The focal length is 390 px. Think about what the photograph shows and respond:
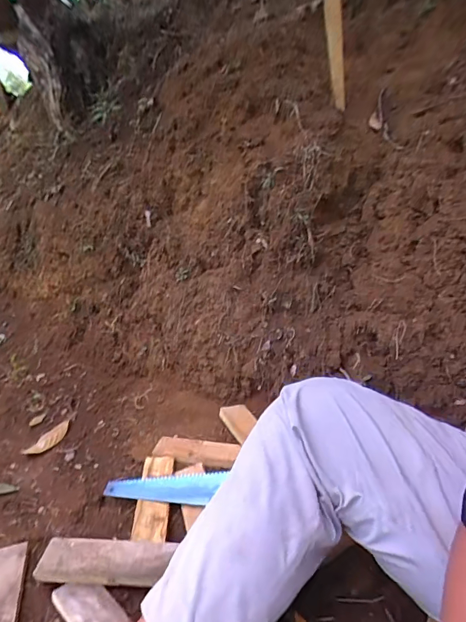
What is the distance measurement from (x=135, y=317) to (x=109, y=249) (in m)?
0.252

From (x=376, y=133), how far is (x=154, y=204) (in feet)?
2.178

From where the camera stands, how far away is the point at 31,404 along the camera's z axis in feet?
3.536

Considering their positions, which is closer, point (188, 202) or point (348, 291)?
point (348, 291)

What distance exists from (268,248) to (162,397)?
476 millimetres

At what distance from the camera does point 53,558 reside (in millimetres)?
636

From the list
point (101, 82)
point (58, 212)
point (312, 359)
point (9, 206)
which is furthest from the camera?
point (101, 82)

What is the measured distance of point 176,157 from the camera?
1.242 metres

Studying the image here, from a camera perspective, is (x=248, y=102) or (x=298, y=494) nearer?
(x=298, y=494)

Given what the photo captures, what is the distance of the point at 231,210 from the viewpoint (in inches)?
42.05

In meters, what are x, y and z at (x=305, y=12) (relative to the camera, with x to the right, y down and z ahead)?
(0.266, -1.098, 1.442)

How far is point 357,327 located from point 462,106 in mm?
586

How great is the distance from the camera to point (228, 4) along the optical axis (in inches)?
67.96

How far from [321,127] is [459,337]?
616 mm

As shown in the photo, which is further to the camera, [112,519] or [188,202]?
[188,202]

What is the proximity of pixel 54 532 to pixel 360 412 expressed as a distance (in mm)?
618

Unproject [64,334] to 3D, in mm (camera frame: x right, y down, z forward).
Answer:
(-546, 76, 1268)

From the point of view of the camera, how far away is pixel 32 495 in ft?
2.714

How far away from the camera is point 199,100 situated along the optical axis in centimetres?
132.0

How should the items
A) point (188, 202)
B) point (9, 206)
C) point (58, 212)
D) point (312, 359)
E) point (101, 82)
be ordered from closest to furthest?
point (312, 359)
point (188, 202)
point (58, 212)
point (9, 206)
point (101, 82)

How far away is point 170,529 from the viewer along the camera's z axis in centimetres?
69.5

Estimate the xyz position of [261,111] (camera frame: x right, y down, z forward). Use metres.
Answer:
(0.087, -0.615, 1.210)

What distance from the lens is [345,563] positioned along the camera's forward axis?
60.0 cm
